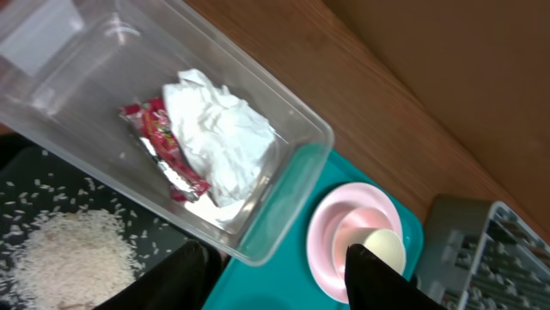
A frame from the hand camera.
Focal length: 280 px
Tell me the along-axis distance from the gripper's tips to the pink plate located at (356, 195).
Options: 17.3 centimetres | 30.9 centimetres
30.9 centimetres
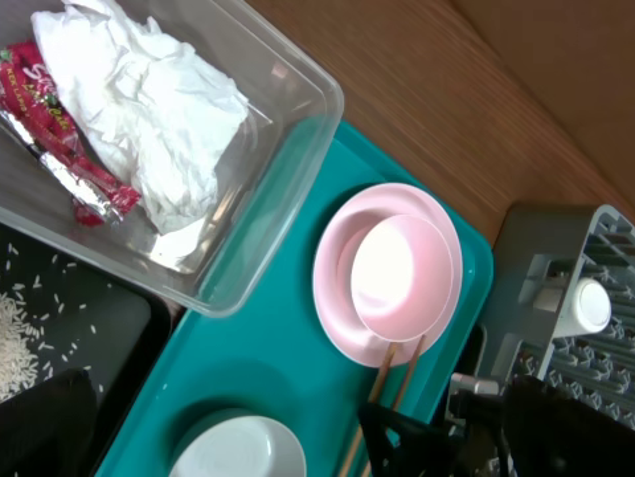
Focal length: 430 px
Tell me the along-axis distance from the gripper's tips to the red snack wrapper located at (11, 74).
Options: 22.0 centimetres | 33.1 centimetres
22.0 centimetres
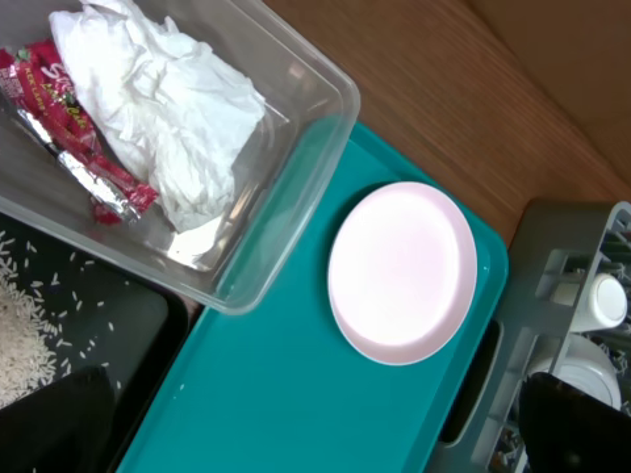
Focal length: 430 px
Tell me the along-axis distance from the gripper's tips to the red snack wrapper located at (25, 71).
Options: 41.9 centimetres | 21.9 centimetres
21.9 centimetres
